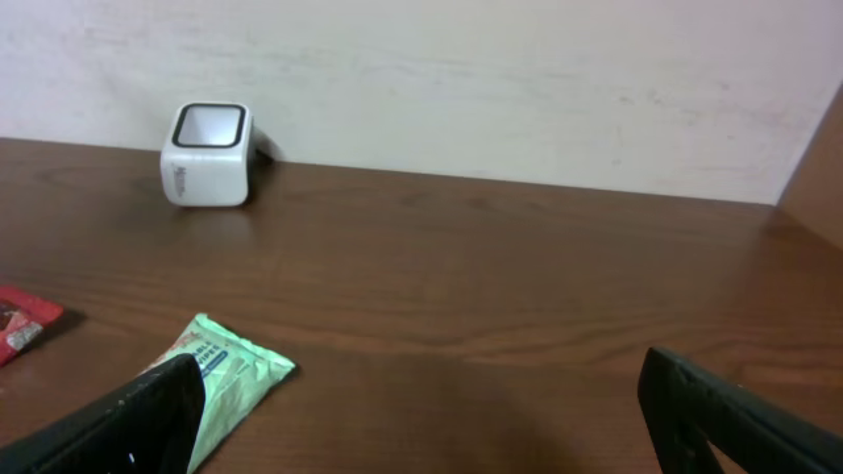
Is the red packet at x=30, y=314 less than 230 mm from the gripper's fingertips? Write 1 for yes and 0 for no.
0
